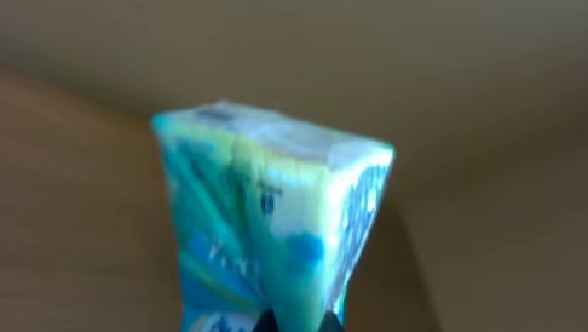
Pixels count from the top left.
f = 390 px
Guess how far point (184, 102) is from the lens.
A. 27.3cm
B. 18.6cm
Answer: A
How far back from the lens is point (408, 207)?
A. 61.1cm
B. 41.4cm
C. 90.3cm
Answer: A
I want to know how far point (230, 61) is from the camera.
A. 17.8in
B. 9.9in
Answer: B
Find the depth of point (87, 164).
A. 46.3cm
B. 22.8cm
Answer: B
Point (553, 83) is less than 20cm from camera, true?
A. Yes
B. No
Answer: B
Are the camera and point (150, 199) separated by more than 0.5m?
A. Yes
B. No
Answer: B
